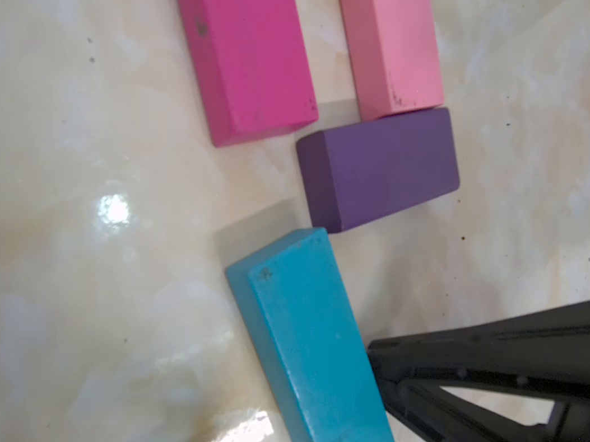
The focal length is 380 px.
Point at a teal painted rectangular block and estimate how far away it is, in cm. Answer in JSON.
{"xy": [313, 374], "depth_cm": 10.6}
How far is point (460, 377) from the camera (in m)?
0.11
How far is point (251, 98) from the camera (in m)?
0.10
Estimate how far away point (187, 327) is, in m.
0.10
